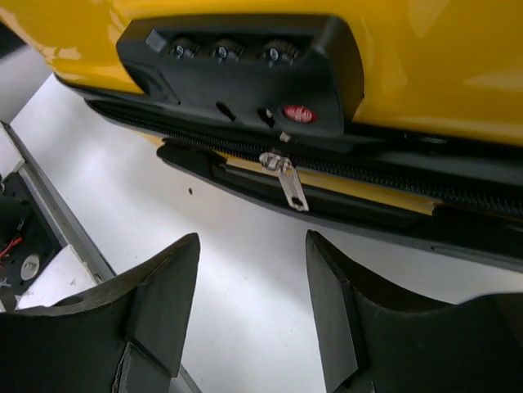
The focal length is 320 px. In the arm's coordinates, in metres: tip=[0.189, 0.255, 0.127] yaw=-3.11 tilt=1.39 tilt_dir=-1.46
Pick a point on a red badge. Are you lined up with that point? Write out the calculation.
Red badge: at (298, 114)
Where the gripper would land, going straight down: (315, 288)
Offset right in the image ≈ 0.043 m, ignoring height (the point only appears left of the landing spot because of the viewpoint)
Offset up in the image ≈ 0.012 m
Image right, in the arm's axes = (cos(yaw), sin(yaw)) = (cos(-3.11), sin(-3.11)) = (-1.000, -0.032)
Image up, in the arm's axes = (-sin(yaw), cos(yaw)) = (0.032, -1.000)
Move = offset right · image right + offset up · image up = 0.043 · (-1.000, -0.032) + 0.012 · (0.032, -1.000) = (-0.043, -0.013) m
New position = tip + move = (0.189, 0.255) + (-0.043, -0.013) = (0.146, 0.242) m
Length of the move = √((-0.043)² + (-0.013)²) = 0.045 m
Lined up (within 0.02 m)? 0.045 ≥ 0.02, so no
